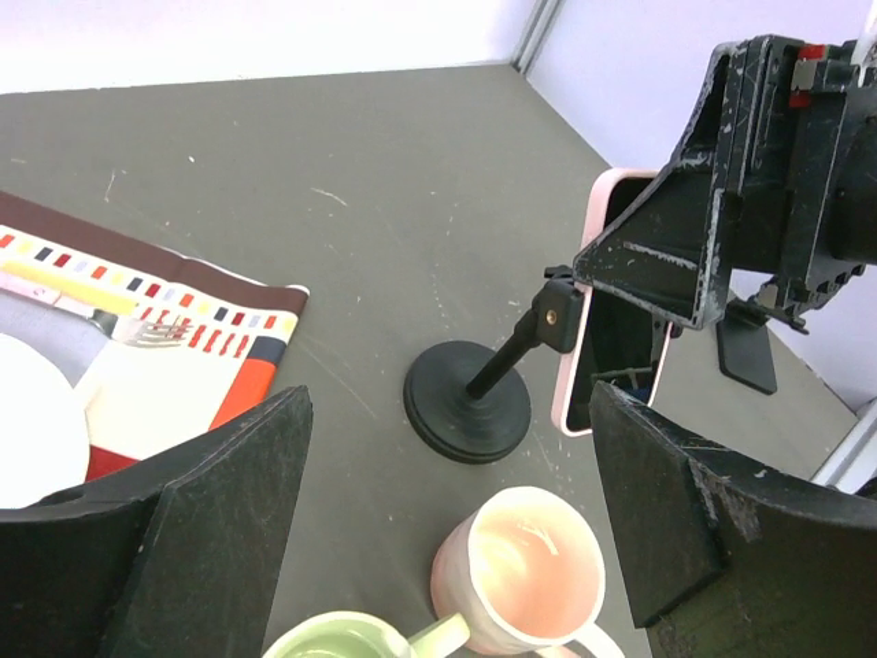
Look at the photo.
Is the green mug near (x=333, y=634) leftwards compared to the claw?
Yes
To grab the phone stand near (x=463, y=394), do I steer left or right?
right
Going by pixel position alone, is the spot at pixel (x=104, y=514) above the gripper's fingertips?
No
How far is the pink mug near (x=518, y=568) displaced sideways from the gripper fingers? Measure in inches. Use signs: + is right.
+2.0
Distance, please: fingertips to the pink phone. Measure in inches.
7.0
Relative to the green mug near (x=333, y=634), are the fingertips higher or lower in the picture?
Higher
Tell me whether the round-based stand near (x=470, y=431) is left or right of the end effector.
right
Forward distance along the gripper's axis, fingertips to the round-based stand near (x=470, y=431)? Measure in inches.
5.3
